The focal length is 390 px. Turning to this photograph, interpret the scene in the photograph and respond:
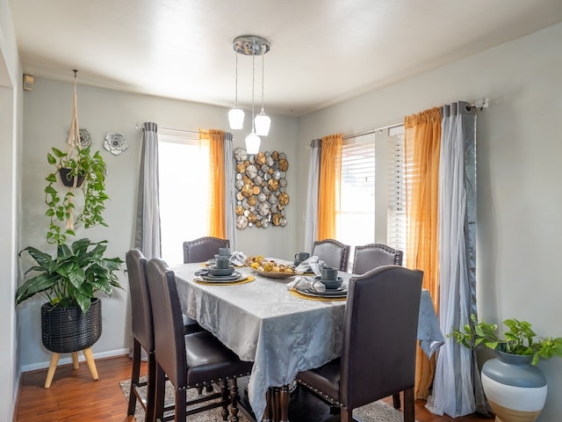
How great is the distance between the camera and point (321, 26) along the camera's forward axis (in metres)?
2.41

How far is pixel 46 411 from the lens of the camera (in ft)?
8.81

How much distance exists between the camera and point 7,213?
2.27 m

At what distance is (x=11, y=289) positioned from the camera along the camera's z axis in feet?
7.77

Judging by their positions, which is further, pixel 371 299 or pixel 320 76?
pixel 320 76

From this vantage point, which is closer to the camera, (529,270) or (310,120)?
(529,270)

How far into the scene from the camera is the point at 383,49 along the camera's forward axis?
2.76 meters

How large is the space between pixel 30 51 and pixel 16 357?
2.24 m

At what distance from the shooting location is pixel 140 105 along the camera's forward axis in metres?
3.87

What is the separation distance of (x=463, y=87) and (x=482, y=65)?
19 cm

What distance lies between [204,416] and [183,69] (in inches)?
102

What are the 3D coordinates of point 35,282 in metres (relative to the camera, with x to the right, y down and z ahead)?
(-1.81, 0.53, 2.89)

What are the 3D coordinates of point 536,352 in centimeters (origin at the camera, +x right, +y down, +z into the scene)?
(151, 83, 232)

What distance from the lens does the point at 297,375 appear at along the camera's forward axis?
2.05 meters

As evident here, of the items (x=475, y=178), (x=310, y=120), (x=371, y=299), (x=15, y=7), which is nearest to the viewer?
(x=371, y=299)

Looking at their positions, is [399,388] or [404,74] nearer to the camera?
[399,388]

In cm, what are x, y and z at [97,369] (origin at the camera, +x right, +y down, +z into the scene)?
(-159, 137, 339)

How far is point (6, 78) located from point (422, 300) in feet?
8.72

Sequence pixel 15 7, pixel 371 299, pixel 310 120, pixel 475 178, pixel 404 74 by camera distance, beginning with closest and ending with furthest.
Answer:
pixel 371 299 < pixel 15 7 < pixel 475 178 < pixel 404 74 < pixel 310 120

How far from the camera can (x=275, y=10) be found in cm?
222

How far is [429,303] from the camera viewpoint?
225cm

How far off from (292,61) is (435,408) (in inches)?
107

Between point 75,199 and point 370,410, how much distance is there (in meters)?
3.01
